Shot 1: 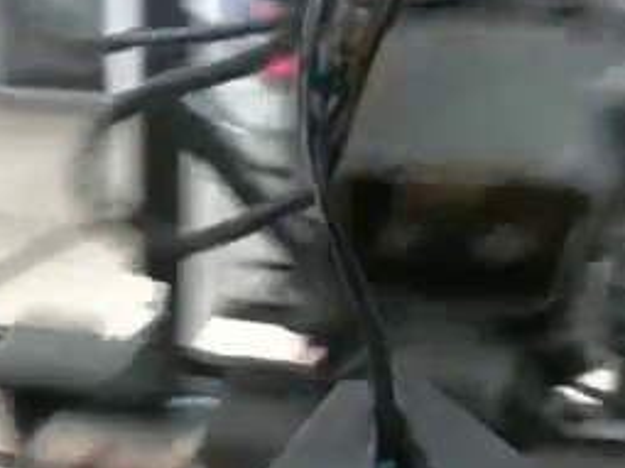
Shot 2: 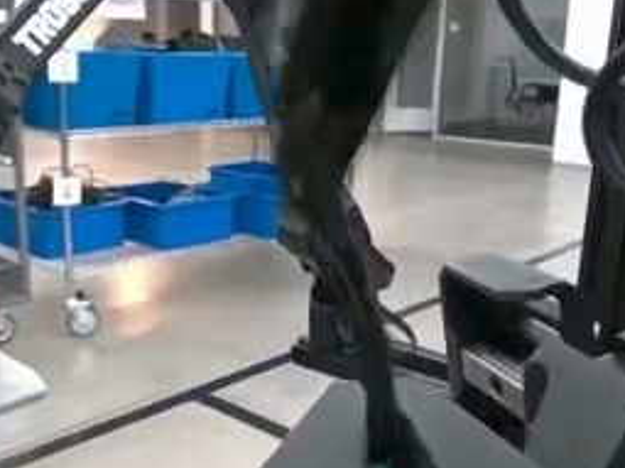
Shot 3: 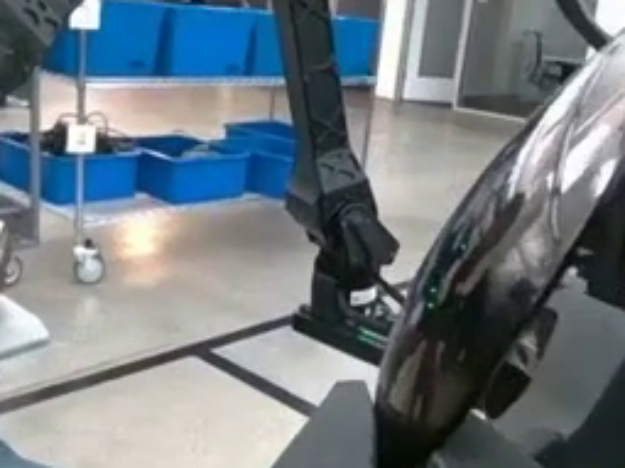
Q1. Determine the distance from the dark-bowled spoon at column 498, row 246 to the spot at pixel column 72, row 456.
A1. As the crow flies, the dark-bowled spoon at column 498, row 246 to the spot at pixel column 72, row 456 is 1909 mm.

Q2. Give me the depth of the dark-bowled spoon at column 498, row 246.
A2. In camera coordinates, the dark-bowled spoon at column 498, row 246 has a depth of 79 mm.

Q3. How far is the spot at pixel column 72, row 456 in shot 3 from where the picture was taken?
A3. The depth of the spot at pixel column 72, row 456 in shot 3 is 1820 mm.

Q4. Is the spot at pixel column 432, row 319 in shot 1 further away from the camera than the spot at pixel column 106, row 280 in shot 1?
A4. nope

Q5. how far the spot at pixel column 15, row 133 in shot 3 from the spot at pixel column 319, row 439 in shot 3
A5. The distance from the spot at pixel column 15, row 133 in shot 3 to the spot at pixel column 319, row 439 in shot 3 is 3011 mm.

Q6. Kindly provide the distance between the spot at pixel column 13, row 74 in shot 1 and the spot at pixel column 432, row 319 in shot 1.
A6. The distance from the spot at pixel column 13, row 74 in shot 1 to the spot at pixel column 432, row 319 in shot 1 is 4870 mm.

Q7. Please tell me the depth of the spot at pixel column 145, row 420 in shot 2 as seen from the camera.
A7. The camera is separated from the spot at pixel column 145, row 420 in shot 2 by 2249 mm.

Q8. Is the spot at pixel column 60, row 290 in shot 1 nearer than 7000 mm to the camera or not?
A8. yep

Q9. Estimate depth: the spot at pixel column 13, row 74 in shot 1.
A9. The spot at pixel column 13, row 74 in shot 1 appears at a camera distance of 4601 mm.

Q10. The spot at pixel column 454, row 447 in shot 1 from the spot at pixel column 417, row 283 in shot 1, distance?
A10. The distance from the spot at pixel column 454, row 447 in shot 1 to the spot at pixel column 417, row 283 in shot 1 is 82 mm.

